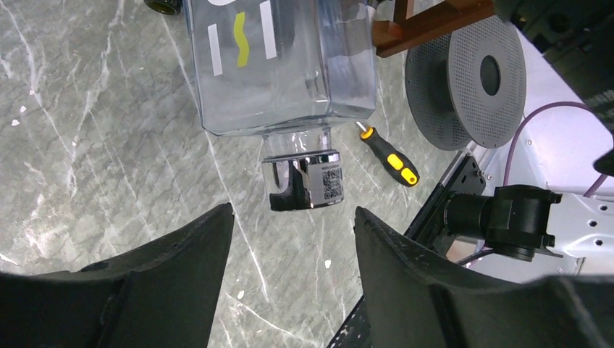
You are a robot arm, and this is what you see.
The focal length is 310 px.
Input: which way from the grey perforated disc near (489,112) are the jaws in the image, right or left? Format: JSON
Output: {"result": "left"}
Input: Which horizontal direction in the frame leads the bottle to the grey perforated disc? Format: JSON
Output: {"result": "right"}
Input: To end up at the bottle, does the grey perforated disc have to move farther from the camera or closer to it? Format: JSON
Output: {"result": "closer"}
